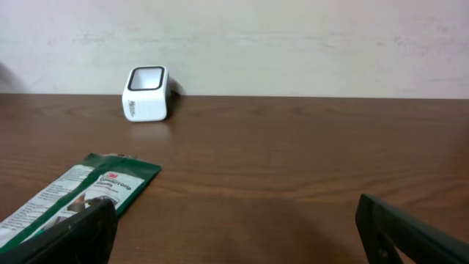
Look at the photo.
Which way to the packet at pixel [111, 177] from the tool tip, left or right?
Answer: left
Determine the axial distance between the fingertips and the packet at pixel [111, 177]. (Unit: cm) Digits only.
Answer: 20.0
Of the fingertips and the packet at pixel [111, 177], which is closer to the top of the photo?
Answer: the packet at pixel [111, 177]
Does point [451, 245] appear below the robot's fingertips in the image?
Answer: yes
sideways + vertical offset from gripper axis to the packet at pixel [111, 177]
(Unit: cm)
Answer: left 17.0 / down 12.4
